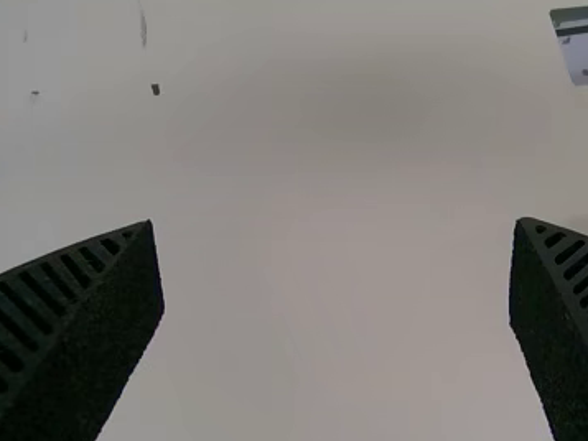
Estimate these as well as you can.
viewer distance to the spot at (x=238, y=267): 31.7 centimeters
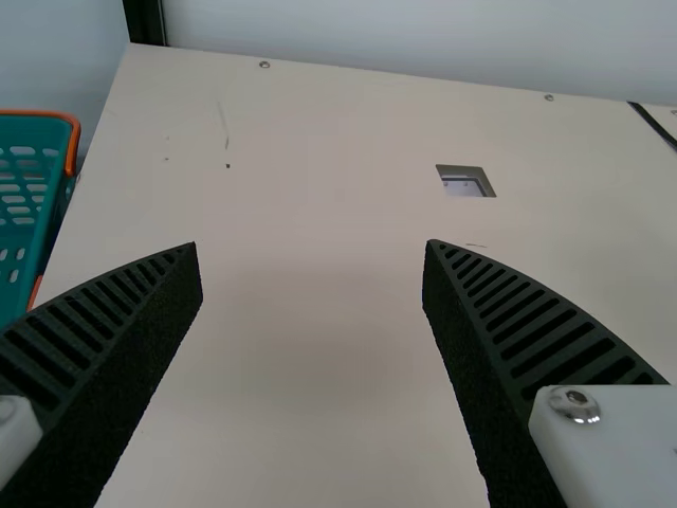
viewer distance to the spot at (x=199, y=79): 48.4 centimeters
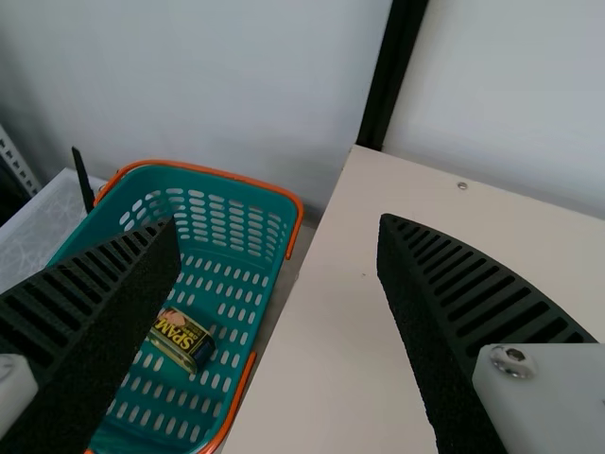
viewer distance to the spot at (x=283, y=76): 57.7 centimeters
